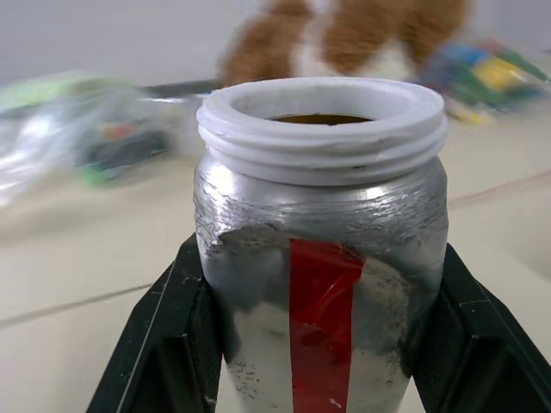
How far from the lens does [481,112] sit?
0.35m

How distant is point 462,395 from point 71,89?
35.1 centimetres

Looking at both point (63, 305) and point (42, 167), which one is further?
point (42, 167)

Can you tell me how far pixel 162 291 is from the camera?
6.4 cm

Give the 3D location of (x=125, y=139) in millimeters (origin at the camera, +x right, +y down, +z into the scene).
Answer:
(-120, -54, 273)

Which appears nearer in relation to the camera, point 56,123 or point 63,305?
point 63,305

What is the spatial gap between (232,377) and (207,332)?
0.02 meters

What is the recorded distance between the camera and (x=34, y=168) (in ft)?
0.86

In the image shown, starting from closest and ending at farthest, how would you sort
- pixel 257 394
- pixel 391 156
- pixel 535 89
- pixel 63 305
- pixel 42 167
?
pixel 391 156
pixel 257 394
pixel 63 305
pixel 42 167
pixel 535 89

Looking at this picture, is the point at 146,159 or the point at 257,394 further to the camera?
the point at 146,159

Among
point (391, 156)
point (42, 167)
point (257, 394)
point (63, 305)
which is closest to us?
point (391, 156)

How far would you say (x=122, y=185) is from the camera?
276mm

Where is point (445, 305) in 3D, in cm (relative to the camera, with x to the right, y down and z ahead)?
(3.1, 1.8, 6.2)

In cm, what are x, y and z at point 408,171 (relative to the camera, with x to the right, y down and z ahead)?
(2.1, -0.6, 5.4)

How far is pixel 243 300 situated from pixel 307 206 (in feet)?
0.07

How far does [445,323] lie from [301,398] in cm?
3.3

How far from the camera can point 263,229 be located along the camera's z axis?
0.06 metres

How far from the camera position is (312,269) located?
0.183ft

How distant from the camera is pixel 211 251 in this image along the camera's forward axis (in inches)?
2.43

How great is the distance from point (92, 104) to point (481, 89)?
38.8cm

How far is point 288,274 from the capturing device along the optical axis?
0.186 ft

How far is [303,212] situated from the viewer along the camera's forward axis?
2.10 inches

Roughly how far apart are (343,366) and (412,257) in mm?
25
